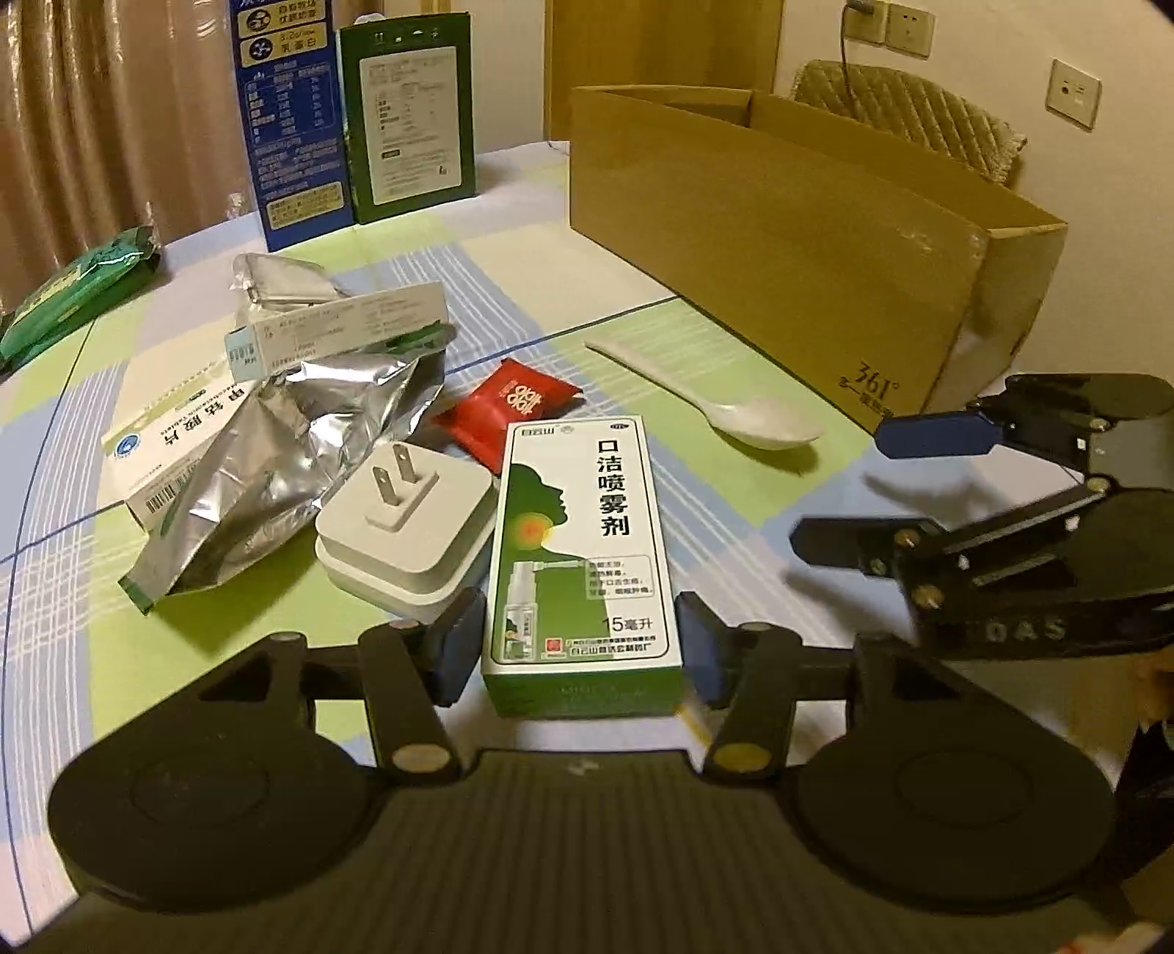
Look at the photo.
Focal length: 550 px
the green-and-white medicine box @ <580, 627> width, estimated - 2.1 inches
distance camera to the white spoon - 9.7 inches
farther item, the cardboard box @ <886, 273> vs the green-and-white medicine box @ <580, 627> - the cardboard box
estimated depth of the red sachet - 10.0 inches
